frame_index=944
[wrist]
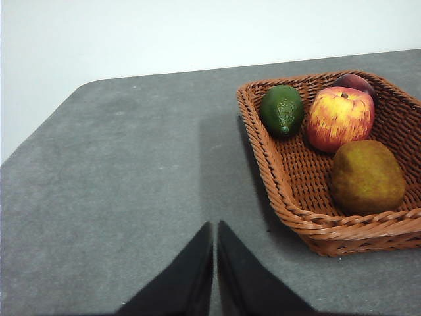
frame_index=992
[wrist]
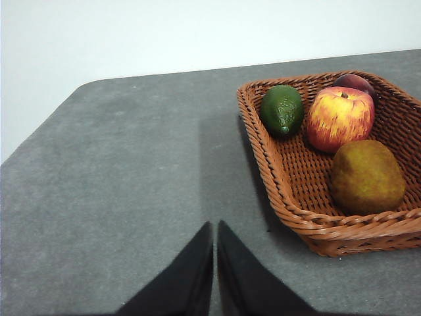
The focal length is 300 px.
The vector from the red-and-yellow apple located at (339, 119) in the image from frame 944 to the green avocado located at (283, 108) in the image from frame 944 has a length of 2.8in.
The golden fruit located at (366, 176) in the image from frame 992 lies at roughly 9.7in from the camera.
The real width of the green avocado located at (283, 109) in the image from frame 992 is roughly 2.1in.
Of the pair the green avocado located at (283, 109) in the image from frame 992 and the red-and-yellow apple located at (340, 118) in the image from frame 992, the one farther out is the green avocado.
